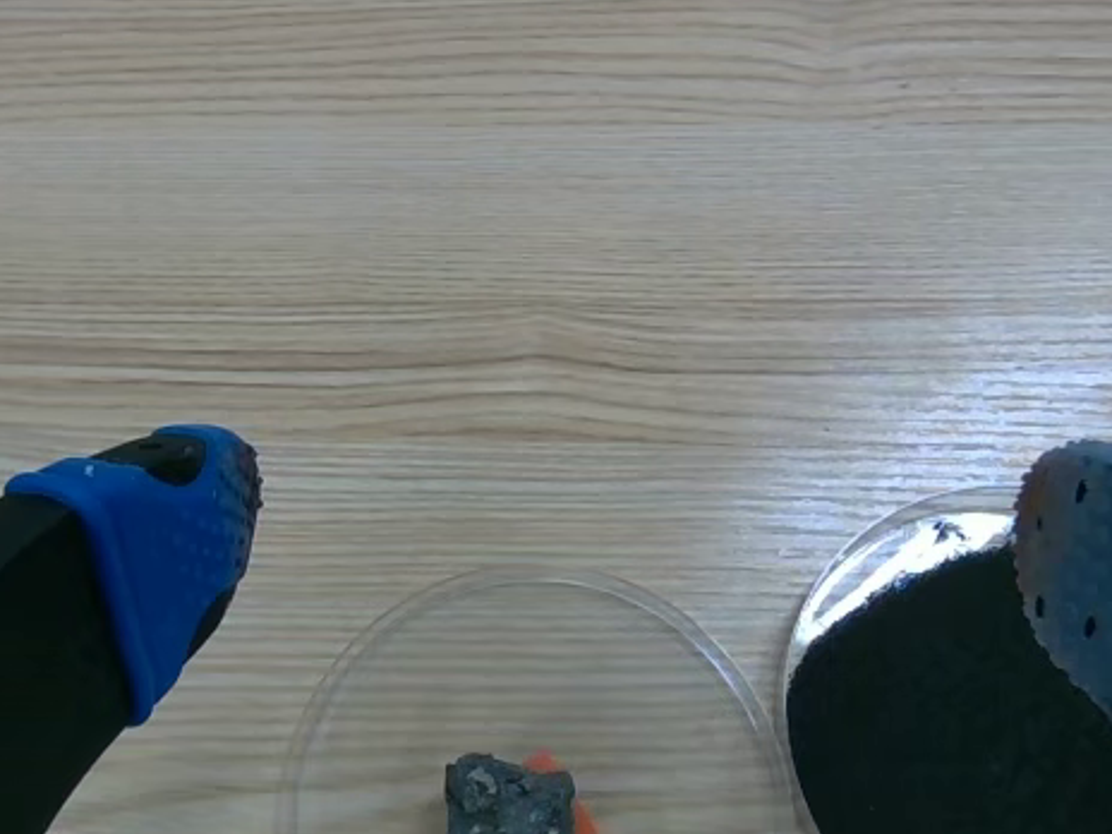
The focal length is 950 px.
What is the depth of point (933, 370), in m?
0.213
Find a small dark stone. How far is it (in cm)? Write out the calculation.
Location: (514, 830)
Endpoints: (449, 832), (573, 832)
Size in pixels = 573 - 449 = 124 px
Physical size ~ 2.2 cm
Depth = focal length * physical size / size in pixels = 950 * 2.2 / 124 = 16.9 cm
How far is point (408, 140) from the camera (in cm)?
24.7
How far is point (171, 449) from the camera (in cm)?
10.2
